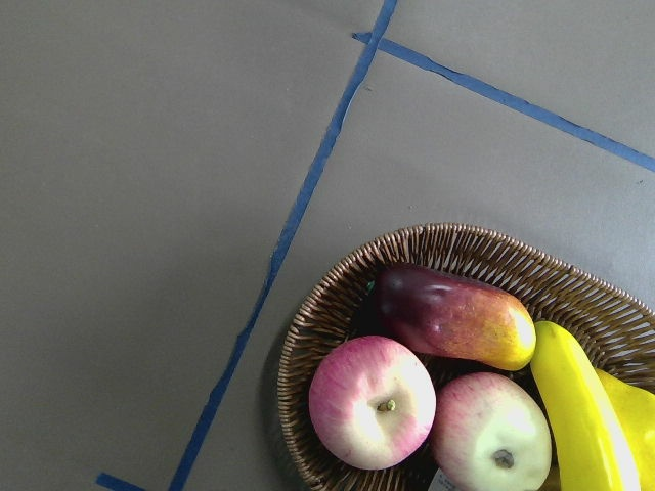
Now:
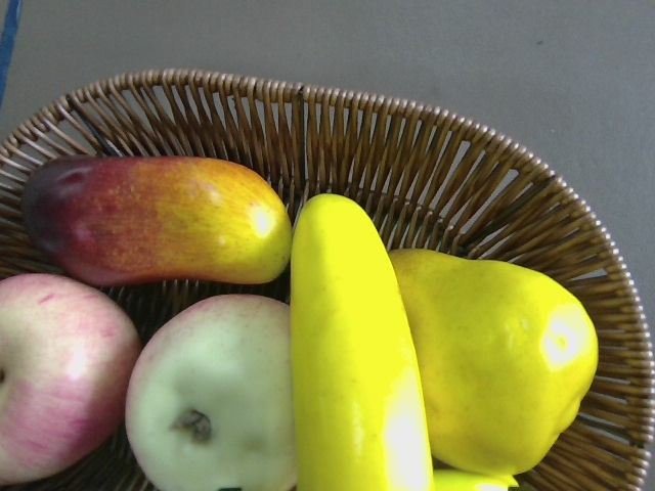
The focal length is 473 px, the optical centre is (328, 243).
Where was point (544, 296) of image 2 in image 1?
out of view
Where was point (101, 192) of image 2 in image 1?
[454, 306]
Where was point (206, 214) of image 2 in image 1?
[511, 334]
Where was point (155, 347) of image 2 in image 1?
[479, 408]
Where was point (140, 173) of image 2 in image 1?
[479, 300]
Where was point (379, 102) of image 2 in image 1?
[609, 288]
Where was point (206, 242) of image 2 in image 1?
[506, 349]
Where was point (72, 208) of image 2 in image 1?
[434, 311]
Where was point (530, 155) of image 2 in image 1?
out of view
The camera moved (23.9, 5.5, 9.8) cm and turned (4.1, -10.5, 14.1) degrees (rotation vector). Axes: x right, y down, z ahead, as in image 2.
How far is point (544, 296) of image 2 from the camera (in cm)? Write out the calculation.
Match in image 1: out of view, so can't triangulate
Estimated depth: about 15.8 cm
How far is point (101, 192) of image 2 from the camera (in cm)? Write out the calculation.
Match in image 1: (454, 306)
Lens distortion: small
Without the rotation = (454, 306) rotated by (-4.1, 10.5, -14.1) degrees = (571, 300)
Shift in x = 571 - 101 = 470 px
Pixels from centre = 571 - 328 = 243 px
Depth = (focal length * move right - pixels from centre * move ahead) / shift = (473 * 23.9 - 243 * 9.8) / 470 = (11304.7 - 2381.4) / 470 = 8923.3 / 470 = 19.0 cm
